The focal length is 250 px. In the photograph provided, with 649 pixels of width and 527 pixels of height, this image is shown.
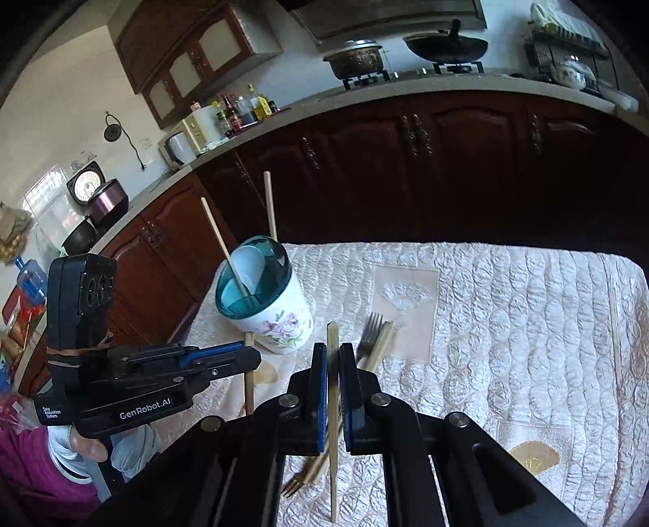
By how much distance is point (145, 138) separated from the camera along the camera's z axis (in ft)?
4.07

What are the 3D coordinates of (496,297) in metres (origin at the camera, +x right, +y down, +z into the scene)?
(0.227, 0.013, 0.279)

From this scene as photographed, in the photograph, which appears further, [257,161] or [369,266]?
[257,161]

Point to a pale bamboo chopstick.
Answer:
(333,389)

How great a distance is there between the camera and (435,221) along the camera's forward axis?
908 millimetres

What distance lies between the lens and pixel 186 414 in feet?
1.11

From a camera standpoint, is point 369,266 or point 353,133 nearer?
point 369,266

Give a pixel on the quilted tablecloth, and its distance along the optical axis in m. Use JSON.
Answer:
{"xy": [507, 324], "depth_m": 0.262}

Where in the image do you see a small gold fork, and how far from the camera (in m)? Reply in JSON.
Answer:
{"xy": [298, 483], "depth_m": 0.227}

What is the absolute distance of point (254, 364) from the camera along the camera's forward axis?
0.594 feet

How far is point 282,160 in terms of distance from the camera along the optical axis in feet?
3.18

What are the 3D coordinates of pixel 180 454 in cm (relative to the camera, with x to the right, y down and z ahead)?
(-4.2, 4.8, 5.1)

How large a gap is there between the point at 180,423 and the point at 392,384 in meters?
0.35

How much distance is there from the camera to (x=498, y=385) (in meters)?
0.23

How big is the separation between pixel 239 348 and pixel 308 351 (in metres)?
0.19

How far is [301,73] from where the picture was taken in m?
1.05

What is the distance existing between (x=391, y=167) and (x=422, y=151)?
0.14m

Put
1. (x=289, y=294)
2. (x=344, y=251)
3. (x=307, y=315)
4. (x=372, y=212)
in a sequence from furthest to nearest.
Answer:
(x=372, y=212)
(x=344, y=251)
(x=307, y=315)
(x=289, y=294)

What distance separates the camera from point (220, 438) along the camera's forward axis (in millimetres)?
60

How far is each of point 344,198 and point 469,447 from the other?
1047 millimetres
